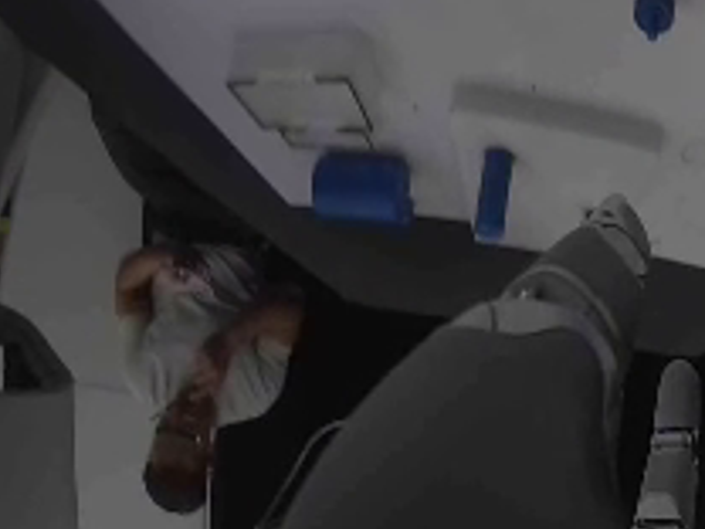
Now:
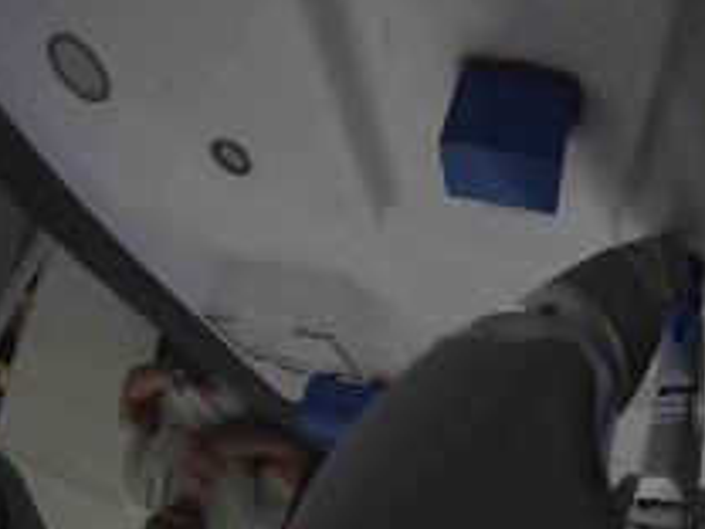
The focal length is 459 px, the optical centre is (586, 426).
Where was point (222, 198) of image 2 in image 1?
out of view
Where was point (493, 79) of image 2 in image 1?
out of view
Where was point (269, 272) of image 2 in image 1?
[288, 36]
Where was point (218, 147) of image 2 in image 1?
out of view
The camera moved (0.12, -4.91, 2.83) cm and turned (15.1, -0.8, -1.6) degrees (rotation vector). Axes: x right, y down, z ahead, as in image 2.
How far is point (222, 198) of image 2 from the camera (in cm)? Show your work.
Same point in image 1: out of view, so can't triangulate
Depth by eye: about 11.1 cm
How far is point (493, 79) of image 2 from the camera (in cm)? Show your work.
Same point in image 1: out of view, so can't triangulate
Depth by eye: about 7.2 cm
